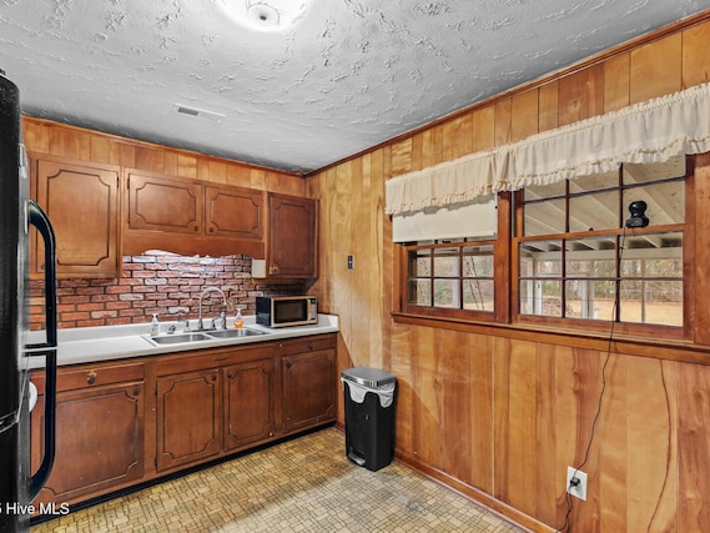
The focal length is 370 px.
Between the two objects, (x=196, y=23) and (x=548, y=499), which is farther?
(x=548, y=499)

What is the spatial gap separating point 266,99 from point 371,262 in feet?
4.87

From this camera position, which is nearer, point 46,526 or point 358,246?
point 46,526

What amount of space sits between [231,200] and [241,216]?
0.16 m

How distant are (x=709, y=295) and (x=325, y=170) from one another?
2.96m

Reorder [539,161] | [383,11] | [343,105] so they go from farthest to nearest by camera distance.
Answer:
[343,105] → [539,161] → [383,11]

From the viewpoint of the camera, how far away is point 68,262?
8.15 feet

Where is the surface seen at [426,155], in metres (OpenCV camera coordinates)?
(0.52, -0.81, 2.72)

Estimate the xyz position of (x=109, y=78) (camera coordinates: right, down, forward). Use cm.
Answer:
(-136, -104, 207)

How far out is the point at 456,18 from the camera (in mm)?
1607

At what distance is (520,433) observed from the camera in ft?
7.10

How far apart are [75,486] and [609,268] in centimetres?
325

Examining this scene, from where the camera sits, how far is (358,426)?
280 cm

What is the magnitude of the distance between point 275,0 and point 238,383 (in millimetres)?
2467

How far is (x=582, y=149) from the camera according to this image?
1867mm

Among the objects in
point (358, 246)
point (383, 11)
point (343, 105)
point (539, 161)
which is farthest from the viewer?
point (358, 246)

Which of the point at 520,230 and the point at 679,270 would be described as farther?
the point at 520,230

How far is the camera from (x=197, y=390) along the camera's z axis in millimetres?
2676

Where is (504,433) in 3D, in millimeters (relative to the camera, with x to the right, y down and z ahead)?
(894, 998, 2240)

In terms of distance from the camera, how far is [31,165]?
234 centimetres

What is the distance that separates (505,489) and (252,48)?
9.14 ft

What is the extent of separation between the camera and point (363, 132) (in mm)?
2856

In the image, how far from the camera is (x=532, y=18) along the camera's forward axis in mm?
1603
